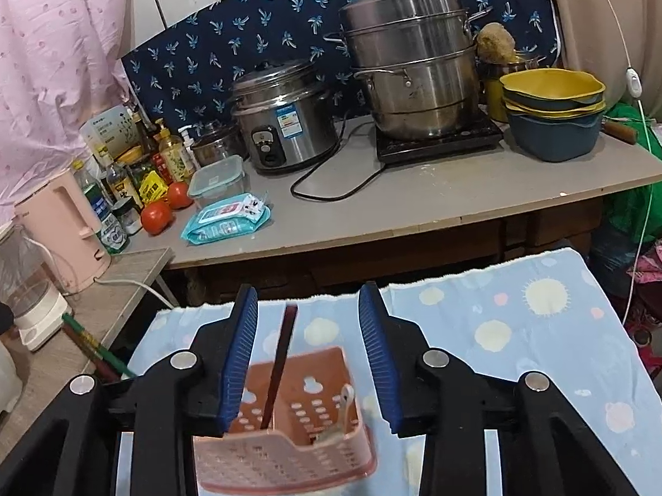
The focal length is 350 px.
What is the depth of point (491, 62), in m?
0.70
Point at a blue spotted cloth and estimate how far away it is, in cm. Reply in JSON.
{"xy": [182, 74], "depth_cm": 107.8}
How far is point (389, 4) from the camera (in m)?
0.56
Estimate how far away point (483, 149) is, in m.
0.68
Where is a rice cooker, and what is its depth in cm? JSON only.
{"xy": [281, 104], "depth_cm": 78.4}
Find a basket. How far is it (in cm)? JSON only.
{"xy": [275, 462], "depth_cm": 21.4}
